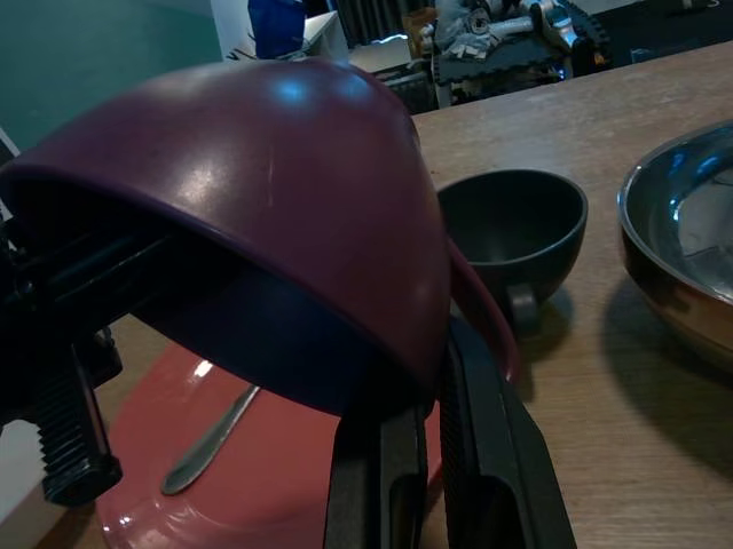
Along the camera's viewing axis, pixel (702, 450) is 192 mm out.
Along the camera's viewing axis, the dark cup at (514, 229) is 294 mm out.
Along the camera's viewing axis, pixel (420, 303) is 78 mm out.
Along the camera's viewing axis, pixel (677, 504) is 179 mm out.
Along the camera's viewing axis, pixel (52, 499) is 82 mm out.
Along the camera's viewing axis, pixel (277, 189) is 71 mm out.
